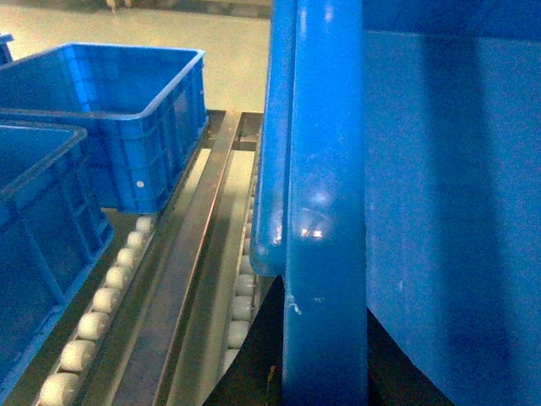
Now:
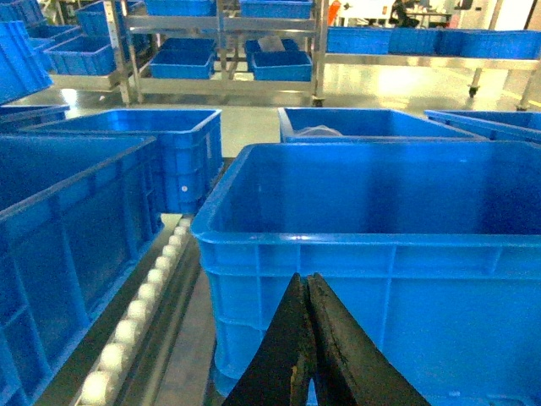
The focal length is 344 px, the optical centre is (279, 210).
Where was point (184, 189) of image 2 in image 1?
[140, 184]
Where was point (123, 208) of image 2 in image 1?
[32, 252]
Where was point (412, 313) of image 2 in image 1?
out of view
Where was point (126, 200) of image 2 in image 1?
[34, 242]
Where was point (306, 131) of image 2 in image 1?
hidden
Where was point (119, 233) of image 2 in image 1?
[28, 288]
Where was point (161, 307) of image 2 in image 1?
[89, 378]
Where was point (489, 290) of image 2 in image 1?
out of view
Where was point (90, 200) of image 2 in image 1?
out of view
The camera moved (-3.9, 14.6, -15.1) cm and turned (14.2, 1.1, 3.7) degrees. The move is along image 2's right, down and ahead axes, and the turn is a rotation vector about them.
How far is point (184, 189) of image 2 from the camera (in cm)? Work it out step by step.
Match in image 1: (140, 184)
Lens distortion: small
Without the rotation = (140, 184) rotated by (-14.2, -1.1, -3.7) degrees = (131, 280)
Disparity in y = 280 - 189 = 91 px
Pixels from centre = 280 - 210 = 70 px
Depth = (focal length × move down - pixels from centre × move ahead) / disparity = (344 × 14.6 - 70 × (-15.1)) / 91 = (5022.4 - (-1057)) / 91 = 6079.4 / 91 = 66.8 cm
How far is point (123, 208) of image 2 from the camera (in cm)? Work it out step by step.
Match in image 1: (32, 252)
Lens distortion: small
Without the rotation = (32, 252) rotated by (-14.2, -1.1, -3.7) degrees = (10, 363)
Disparity in y = 363 - 208 = 155 px
Pixels from centre = 363 - 210 = 153 px
Depth = (focal length × move down - pixels from centre × move ahead) / disparity = (344 × 14.6 - 153 × (-15.1)) / 155 = (5022.4 - (-2310.3)) / 155 = 7332.7 / 155 = 47.3 cm
